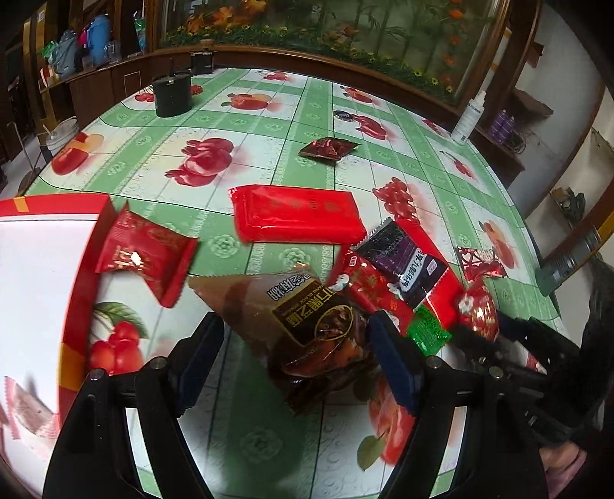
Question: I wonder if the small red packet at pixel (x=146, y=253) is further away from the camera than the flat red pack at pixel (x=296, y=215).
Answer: no

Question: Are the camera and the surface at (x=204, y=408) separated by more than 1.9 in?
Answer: yes

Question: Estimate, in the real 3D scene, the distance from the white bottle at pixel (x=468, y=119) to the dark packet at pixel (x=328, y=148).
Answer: about 49.3 cm

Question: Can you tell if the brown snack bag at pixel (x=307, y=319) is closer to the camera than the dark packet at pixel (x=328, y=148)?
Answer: yes

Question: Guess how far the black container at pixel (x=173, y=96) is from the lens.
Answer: about 24.5 cm

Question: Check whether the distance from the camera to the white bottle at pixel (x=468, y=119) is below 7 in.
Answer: no

